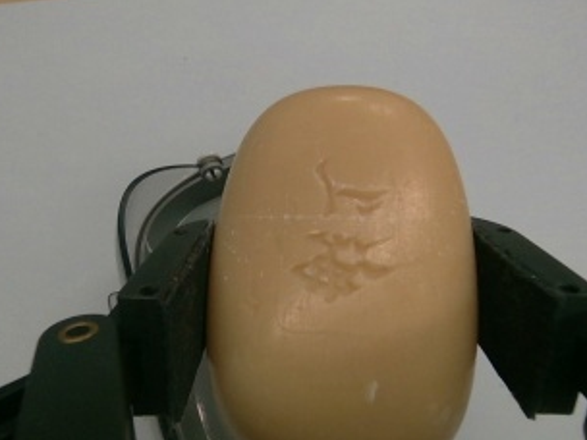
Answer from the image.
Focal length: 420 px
Q: Is the spot at 313,56 in excess of 17 inches from the lens? (Y/N)
A: N
Q: What distance separates the spot at 14,319 from the camera?
A: ~6.9 inches
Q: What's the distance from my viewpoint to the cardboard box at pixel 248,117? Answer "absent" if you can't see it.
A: absent
Q: Distance from the spot at 499,195 to the tan soap bar at pixel 344,282? Answer "absent" if you can't see it.
A: ~7.2 inches
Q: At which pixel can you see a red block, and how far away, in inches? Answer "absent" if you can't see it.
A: absent
